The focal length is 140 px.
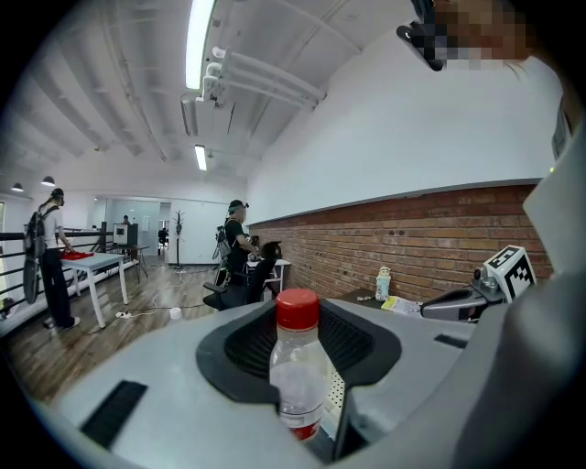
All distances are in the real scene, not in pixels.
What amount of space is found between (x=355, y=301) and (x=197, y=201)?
15.950 ft

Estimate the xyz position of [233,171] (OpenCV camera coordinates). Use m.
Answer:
(-2.048, -2.053, 4.195)

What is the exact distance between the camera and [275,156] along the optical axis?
8.090 feet

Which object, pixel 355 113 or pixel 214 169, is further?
pixel 214 169

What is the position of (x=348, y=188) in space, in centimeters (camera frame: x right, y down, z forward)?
(42.7, -35.4, 102.5)

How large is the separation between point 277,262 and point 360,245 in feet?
4.337

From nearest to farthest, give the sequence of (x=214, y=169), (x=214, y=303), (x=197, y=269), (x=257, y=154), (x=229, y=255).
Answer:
(x=214, y=303) < (x=229, y=255) < (x=257, y=154) < (x=197, y=269) < (x=214, y=169)

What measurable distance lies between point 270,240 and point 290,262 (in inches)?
35.34

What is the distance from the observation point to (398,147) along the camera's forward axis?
2.174 feet

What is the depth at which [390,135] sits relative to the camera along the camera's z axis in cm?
69.7

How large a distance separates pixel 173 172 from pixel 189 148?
1134 millimetres

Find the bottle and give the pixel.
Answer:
(295, 367)

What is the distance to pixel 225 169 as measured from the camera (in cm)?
398.2

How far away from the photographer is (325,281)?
137.5cm

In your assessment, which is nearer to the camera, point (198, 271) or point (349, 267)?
point (349, 267)

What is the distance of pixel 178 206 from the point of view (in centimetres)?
352.8

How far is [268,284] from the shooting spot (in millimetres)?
2653

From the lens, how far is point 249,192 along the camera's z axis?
4.211 metres
